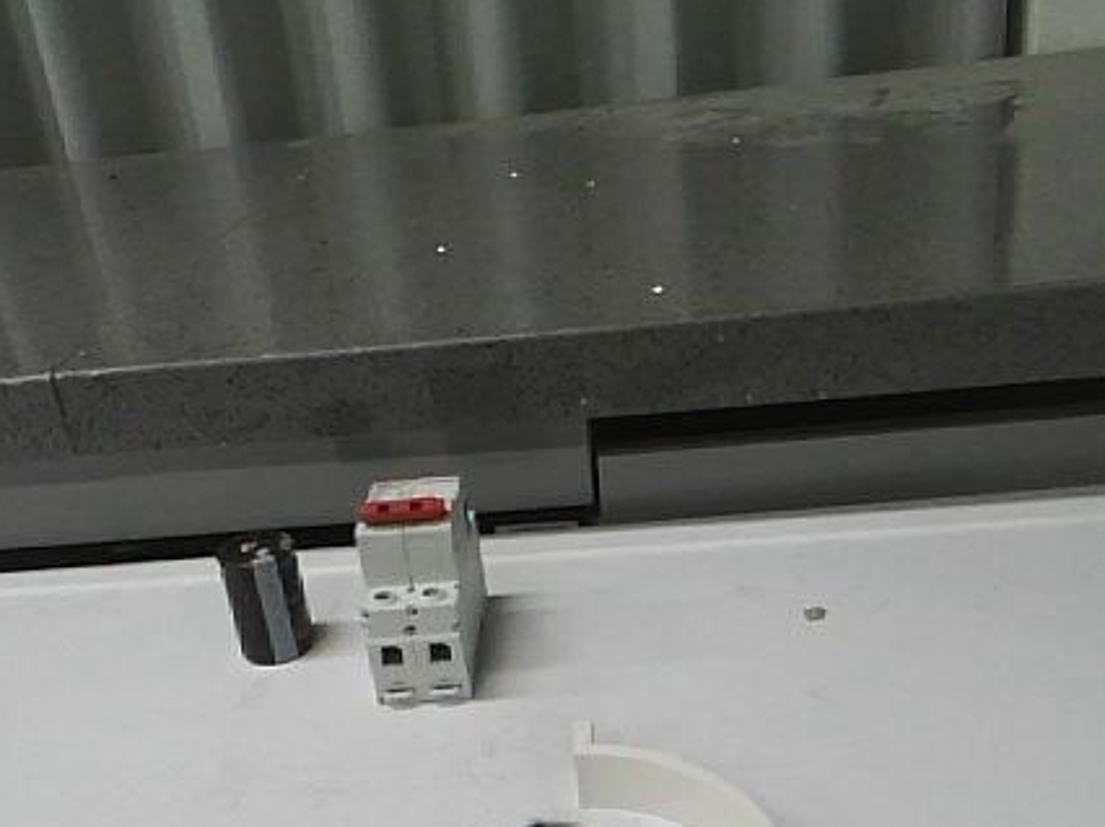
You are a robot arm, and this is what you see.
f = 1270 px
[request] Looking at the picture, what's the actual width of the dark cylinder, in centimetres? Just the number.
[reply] 3.0
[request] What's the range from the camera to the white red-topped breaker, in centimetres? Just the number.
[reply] 45.4
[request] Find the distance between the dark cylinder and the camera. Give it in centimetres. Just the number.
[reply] 49.5
